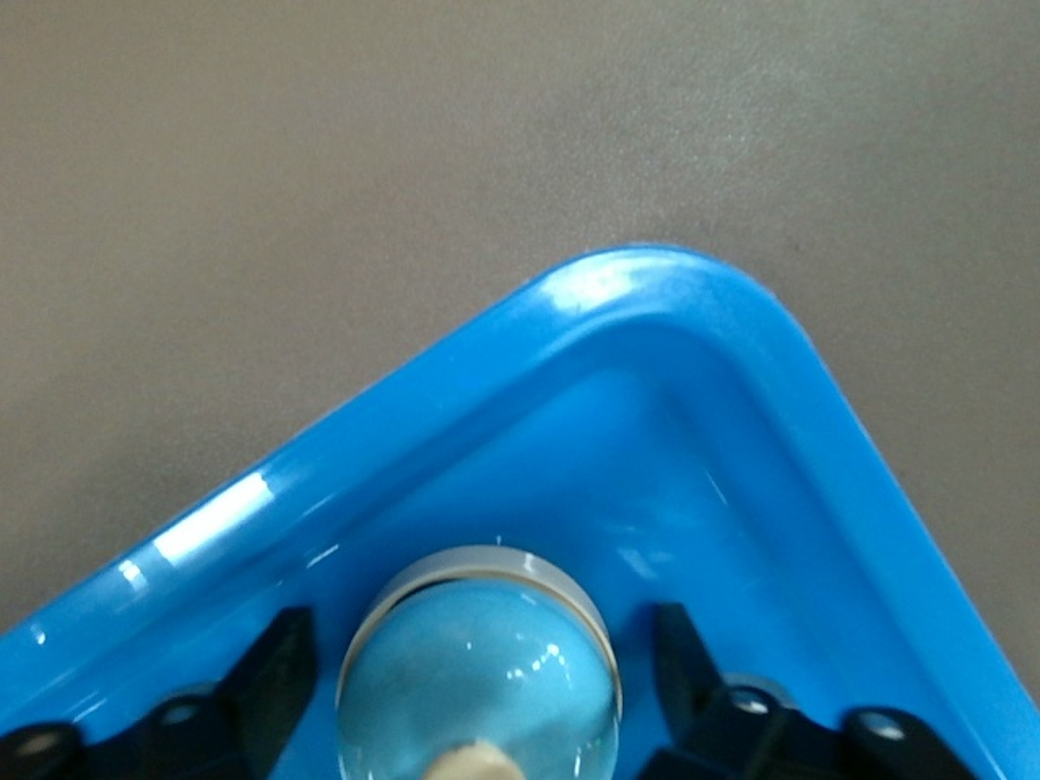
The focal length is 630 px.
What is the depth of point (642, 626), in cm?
15.1
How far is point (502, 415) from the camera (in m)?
0.139
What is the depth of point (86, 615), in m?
0.116
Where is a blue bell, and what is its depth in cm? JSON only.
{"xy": [481, 673], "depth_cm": 11.7}
